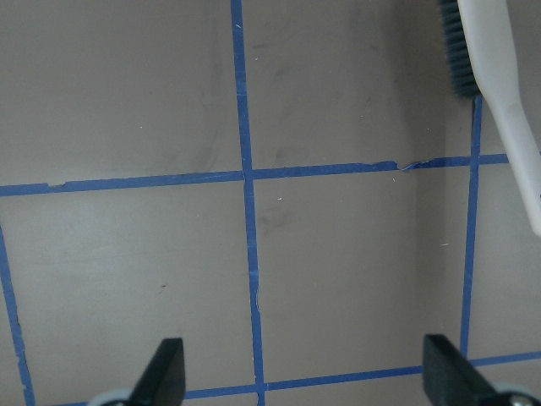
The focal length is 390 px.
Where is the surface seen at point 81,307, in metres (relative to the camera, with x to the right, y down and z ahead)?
(-0.200, 0.110, 0.401)

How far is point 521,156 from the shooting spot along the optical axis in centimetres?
33.8

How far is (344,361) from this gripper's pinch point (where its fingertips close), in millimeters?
317

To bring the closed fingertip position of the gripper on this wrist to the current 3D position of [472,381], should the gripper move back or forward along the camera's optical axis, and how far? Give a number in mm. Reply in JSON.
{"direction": "back", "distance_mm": 47}

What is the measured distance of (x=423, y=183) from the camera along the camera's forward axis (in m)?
0.410

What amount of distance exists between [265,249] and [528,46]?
0.336m

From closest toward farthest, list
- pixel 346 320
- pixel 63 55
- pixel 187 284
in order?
pixel 63 55 < pixel 187 284 < pixel 346 320

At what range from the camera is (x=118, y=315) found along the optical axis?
40.7 centimetres

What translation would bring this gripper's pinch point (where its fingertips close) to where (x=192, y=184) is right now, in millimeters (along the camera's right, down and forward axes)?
(-93, -75, 227)

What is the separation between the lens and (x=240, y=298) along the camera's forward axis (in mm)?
416

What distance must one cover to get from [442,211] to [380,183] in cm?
7.7

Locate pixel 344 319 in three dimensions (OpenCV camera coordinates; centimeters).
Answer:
(7.6, 13.2, 43.3)

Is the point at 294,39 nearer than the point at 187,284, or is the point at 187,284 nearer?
the point at 294,39

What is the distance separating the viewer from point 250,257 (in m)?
0.408

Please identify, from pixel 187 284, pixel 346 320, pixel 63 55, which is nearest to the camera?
pixel 63 55

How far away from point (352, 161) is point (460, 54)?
146 millimetres

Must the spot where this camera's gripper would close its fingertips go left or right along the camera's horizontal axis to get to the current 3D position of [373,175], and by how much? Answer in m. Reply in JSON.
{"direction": "right", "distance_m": 0.090}

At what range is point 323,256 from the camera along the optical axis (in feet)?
1.364

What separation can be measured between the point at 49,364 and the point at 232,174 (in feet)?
0.918

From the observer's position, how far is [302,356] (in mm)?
437

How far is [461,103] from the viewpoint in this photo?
39.6 centimetres

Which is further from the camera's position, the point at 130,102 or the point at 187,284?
the point at 187,284

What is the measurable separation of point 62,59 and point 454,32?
0.367 metres

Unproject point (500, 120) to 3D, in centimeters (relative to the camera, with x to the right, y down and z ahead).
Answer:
(19.8, -7.1, 34.5)

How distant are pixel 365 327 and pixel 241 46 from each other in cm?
32.4

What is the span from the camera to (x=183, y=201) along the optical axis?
1.277 ft

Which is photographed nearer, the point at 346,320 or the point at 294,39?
the point at 294,39
